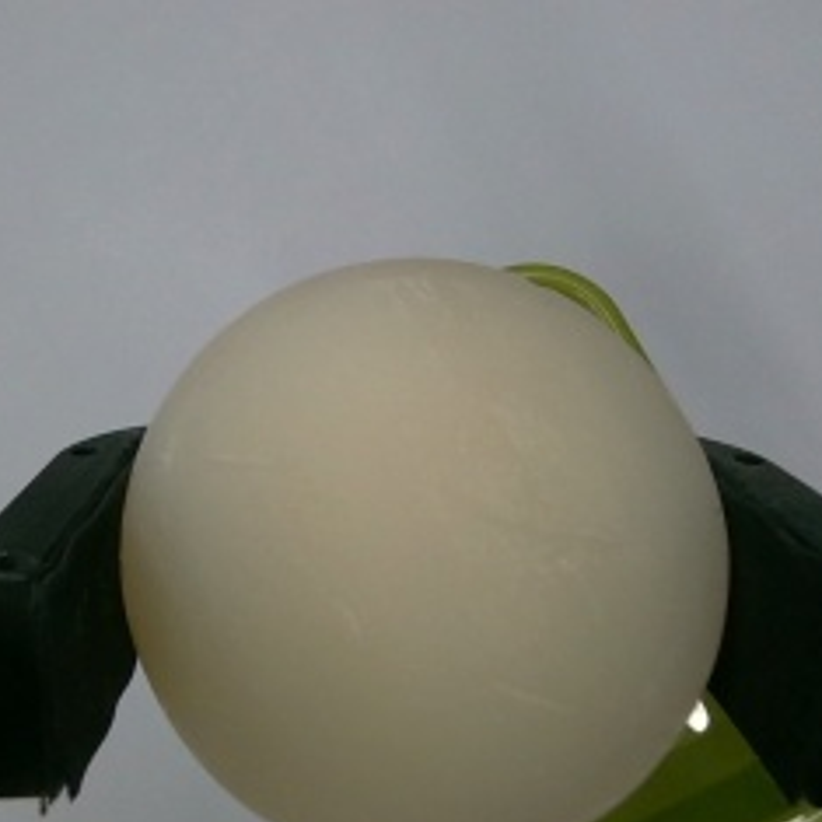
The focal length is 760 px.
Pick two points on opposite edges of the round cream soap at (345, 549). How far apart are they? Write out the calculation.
Actual size: about 6.3 cm
Opposite edges: (124, 549), (725, 549)
Size in the image = 725 - 124 = 601 px
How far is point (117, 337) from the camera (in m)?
0.215
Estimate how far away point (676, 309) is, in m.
0.208
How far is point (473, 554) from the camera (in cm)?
7.1
